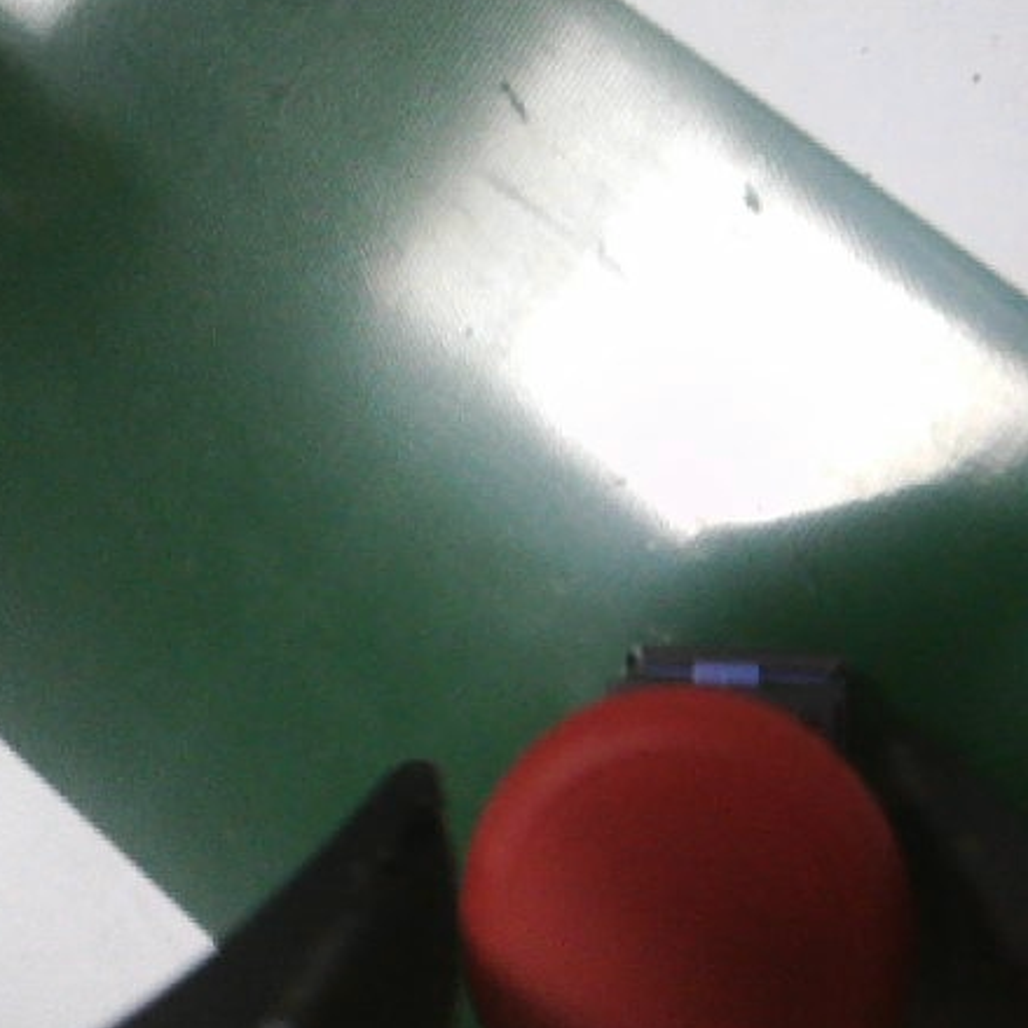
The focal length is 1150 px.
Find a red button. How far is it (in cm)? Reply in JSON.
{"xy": [687, 916], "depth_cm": 9.7}
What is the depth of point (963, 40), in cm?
23.8
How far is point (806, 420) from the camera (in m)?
0.169
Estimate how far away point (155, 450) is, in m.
0.184
